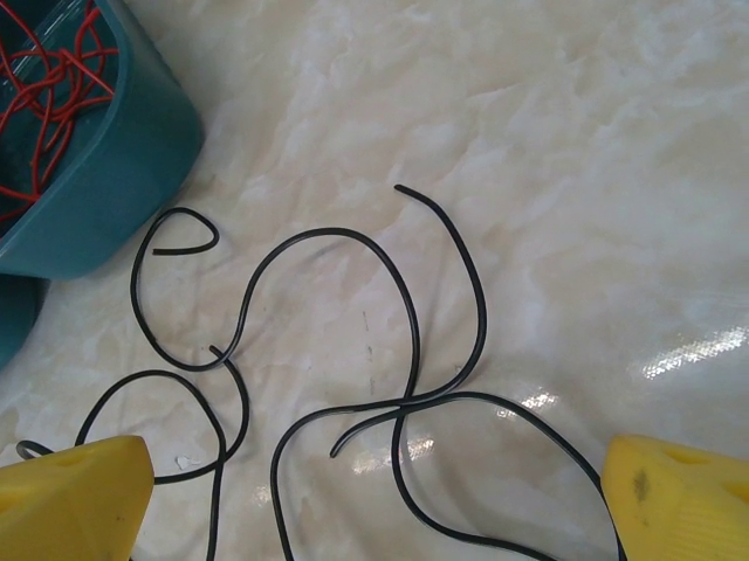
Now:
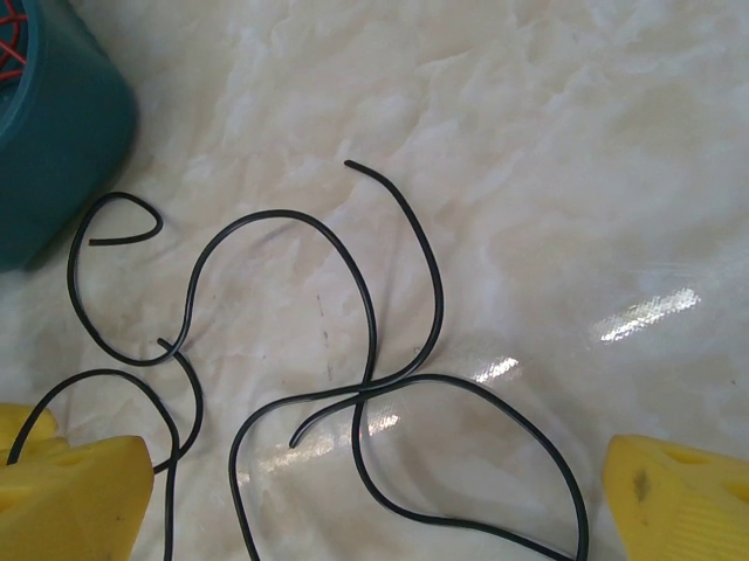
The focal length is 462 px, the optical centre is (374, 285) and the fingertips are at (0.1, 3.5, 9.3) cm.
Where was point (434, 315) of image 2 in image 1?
[477, 334]
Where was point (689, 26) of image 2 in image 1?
[739, 62]
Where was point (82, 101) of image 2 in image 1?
[158, 124]
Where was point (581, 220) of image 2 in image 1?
[626, 247]
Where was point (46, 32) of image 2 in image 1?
[133, 65]
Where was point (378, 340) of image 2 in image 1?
[421, 357]
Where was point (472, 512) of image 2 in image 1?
[509, 533]
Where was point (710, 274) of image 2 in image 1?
out of view
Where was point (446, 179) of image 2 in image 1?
[492, 204]
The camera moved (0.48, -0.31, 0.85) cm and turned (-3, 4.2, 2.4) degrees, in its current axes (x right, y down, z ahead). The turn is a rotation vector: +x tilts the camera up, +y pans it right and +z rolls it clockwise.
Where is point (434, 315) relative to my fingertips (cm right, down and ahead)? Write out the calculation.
In image 1: (477, 334)
Lens distortion: small
Without the rotation = (477, 334) rotated by (3, -4.2, -2.4) degrees = (443, 306)
Parallax in x = 443 - 434 = 9 px, too small to triangulate
Estimated depth ≈ 18.4 cm
Right of the camera = (x - centre x) × depth / focal length = (434 - 374) × 18.4 / 462 = 2.4 cm
Down from the camera = (y - centre y) × depth / focal length = (315 - 285) × 18.4 / 462 = 1.2 cm
Offset = (right, down, depth) - fingertips = (2.4, 1.2, 18.4) - (0.1, 3.5, 9.3) = (2.3, -2.3, 9.1) cm
Would the fingertips close on that exact spot? no
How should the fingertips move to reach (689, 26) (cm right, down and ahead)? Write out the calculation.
In image 1: (739, 62)
Lens distortion: small
Without the rotation = (739, 62) rotated by (3, -4.2, -2.4) degrees = (686, 30)
Parallax in y = 30 - 26 = 4 px, too small to triangulate
Estimated depth ≈ 16.6 cm
Right of the camera ≈ 11.5 cm
Down from the camera ≈ -9.5 cm
Offset = (right, down, depth) - fingertips = (11.5, -9.5, 16.6) - (0.1, 3.5, 9.3) = (11.4, -13.0, 7.3) cm
Would the fingertips close on that exact spot? no
